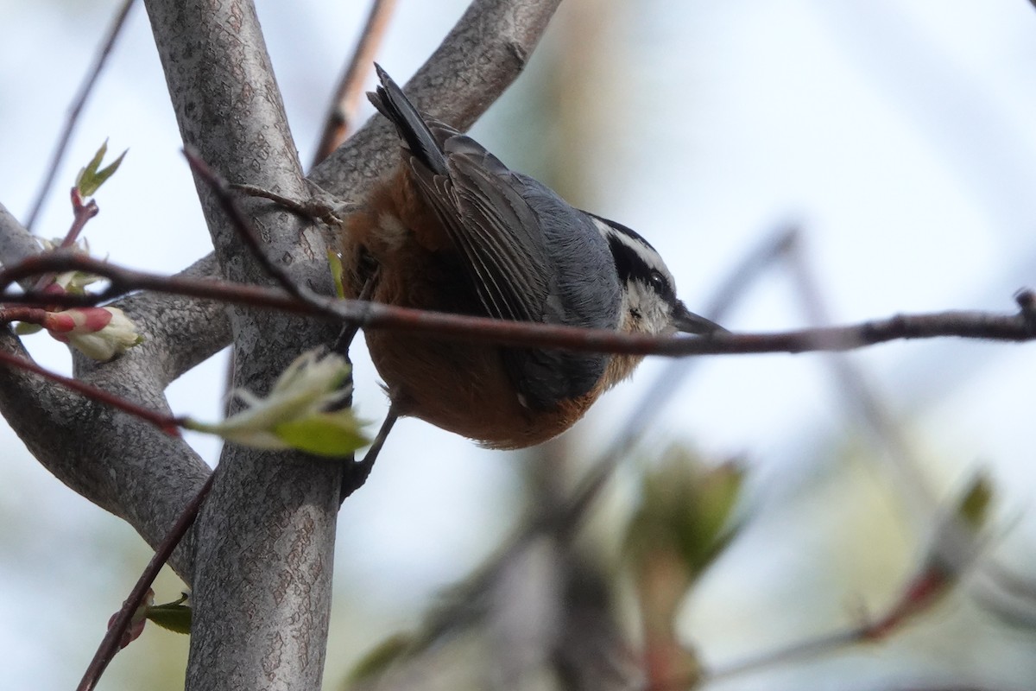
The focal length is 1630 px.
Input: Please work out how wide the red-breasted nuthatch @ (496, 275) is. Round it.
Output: ~0.06m
